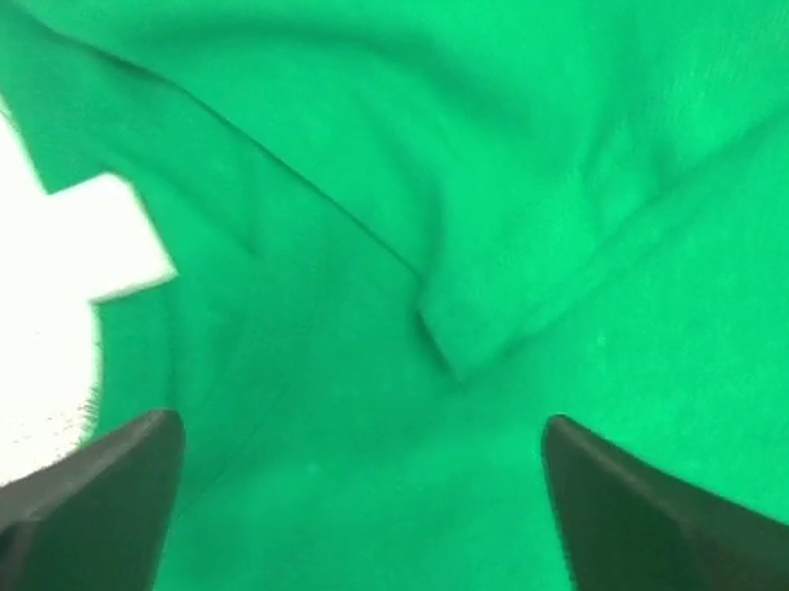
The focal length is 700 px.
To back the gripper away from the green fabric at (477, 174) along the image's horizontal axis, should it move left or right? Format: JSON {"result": "left"}
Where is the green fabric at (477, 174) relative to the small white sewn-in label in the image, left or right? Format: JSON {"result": "right"}
